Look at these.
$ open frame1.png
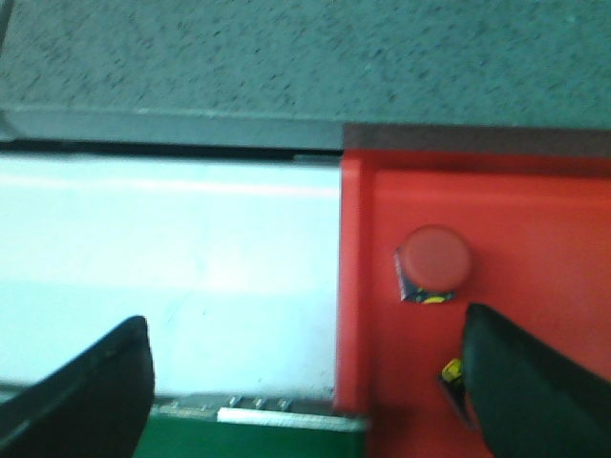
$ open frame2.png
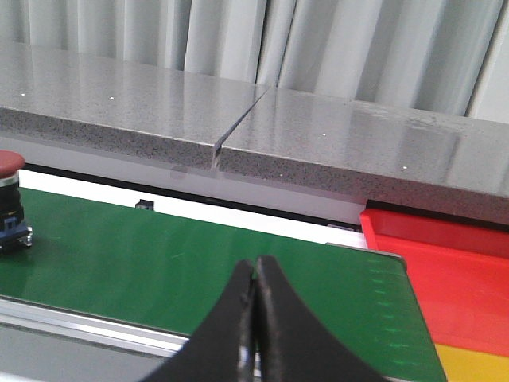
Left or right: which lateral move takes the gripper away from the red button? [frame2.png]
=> Right.
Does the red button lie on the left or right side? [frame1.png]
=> Right.
